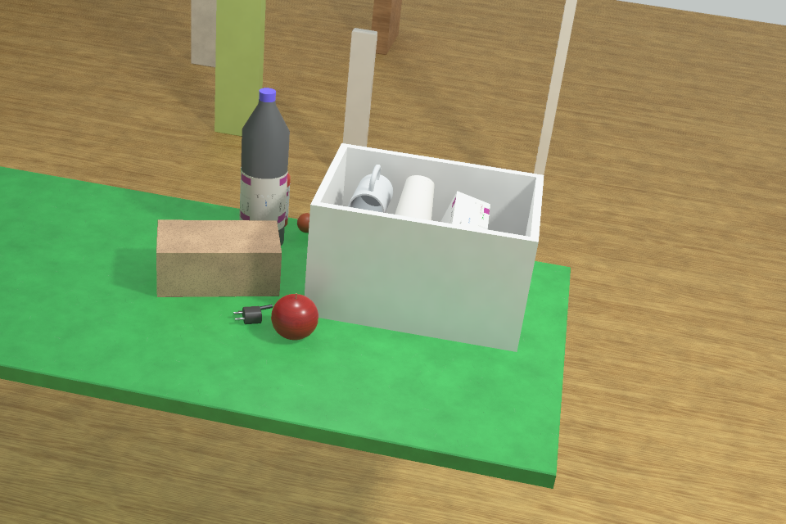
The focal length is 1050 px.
nearer item, the box at 218,258 vs the point at 168,213:
The box at 218,258
range to the plug at 250,315:
1.80 m
the point at 301,223-the point at 494,283 closer to camera:
The point at 494,283
the mug at 374,189 camera range:
1.86 m
measured depth of the bottle at 264,164:
1.93 m
the point at 420,262 camera range:
1.76 m
distance the mug at 374,189 to the bottle at 264,164:
0.22 m
the point at 544,273 observed depth:
2.06 m
